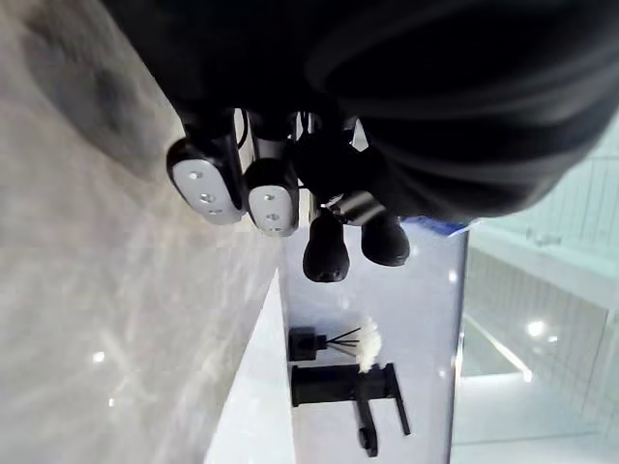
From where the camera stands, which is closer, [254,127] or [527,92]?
[527,92]

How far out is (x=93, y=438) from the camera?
0.232 ft

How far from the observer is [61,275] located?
0.06 m

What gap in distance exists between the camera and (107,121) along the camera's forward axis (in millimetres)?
80

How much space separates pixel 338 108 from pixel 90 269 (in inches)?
2.91

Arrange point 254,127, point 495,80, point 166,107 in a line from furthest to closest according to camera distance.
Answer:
point 166,107 → point 254,127 → point 495,80

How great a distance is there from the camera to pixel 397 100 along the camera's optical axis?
2.05 inches

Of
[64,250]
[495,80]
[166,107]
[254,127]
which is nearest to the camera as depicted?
[495,80]

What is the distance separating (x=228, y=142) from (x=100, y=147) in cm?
3.4

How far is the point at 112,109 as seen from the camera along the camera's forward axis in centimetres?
8.2

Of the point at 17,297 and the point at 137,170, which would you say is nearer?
the point at 17,297

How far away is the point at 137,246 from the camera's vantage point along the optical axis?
0.09 meters

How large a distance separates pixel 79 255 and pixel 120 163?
0.03 meters

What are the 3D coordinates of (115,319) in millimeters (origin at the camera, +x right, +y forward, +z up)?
(-56, 81, -21)

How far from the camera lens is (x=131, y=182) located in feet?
0.29

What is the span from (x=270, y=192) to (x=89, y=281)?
53 mm

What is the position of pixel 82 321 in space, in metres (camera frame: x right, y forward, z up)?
(-0.056, 0.069, -0.019)

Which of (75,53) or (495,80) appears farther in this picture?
(75,53)

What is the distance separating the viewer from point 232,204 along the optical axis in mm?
108

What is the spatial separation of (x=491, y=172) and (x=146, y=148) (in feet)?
0.34

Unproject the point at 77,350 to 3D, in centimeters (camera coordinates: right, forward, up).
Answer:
(-5.6, 6.7, -2.5)

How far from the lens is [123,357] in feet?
0.27

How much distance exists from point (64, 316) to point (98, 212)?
1.06 inches
